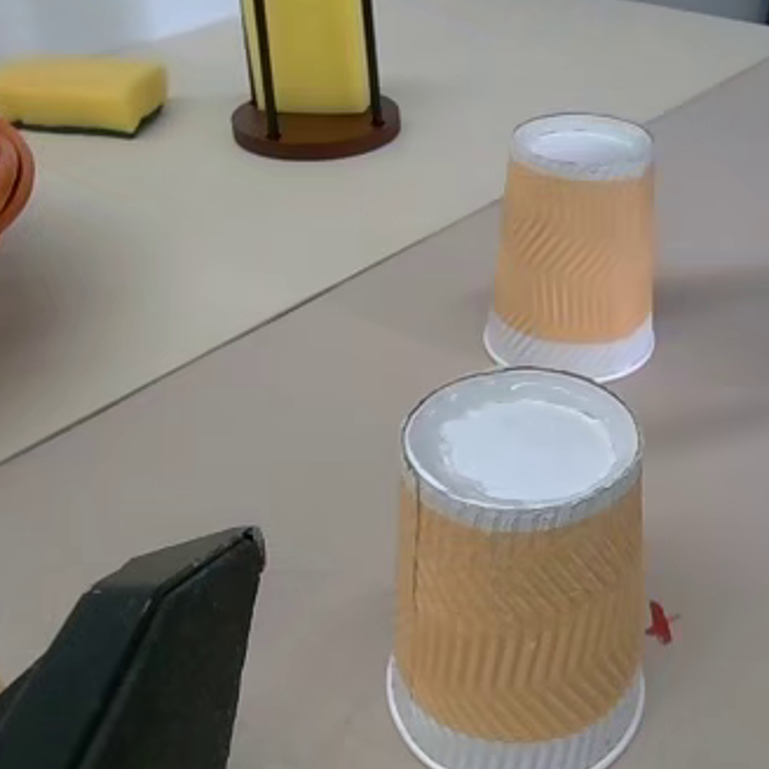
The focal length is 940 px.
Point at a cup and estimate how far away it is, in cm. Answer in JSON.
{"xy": [512, 681], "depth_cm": 20.3}
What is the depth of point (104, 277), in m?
0.424
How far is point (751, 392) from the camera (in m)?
0.356
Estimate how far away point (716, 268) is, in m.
0.436
